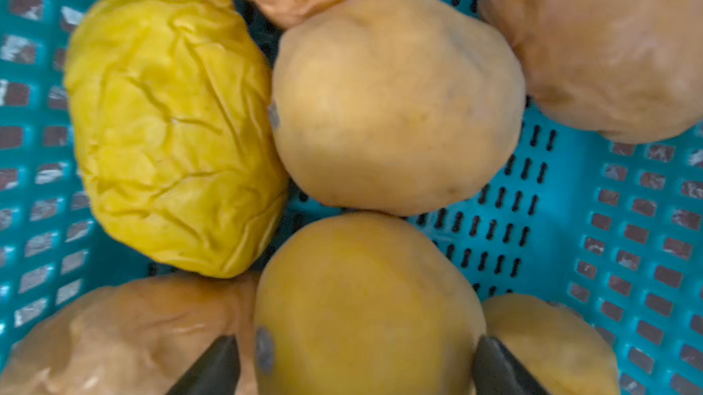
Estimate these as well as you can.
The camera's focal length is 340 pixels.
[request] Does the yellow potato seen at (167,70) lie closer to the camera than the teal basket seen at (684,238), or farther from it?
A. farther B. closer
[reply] B
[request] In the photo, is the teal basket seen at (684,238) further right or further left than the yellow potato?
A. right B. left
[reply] A
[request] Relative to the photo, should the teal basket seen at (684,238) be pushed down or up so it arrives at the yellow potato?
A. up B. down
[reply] A
